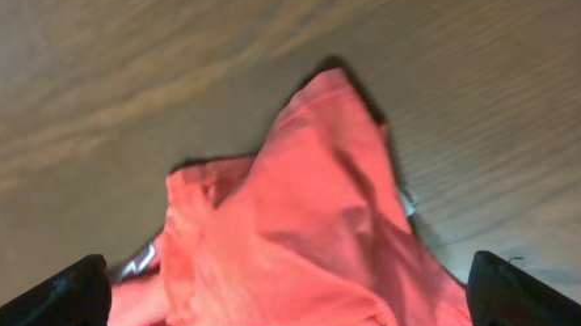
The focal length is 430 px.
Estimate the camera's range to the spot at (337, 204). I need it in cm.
Roughly 26.8 centimetres.
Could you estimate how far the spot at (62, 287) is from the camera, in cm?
I'd estimate 7.8 centimetres.
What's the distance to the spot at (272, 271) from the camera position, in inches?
Around 11.0 inches.
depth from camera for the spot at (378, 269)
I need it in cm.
Depth: 26.5 centimetres.
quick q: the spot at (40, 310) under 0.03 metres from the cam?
no
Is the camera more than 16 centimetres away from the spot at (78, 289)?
no
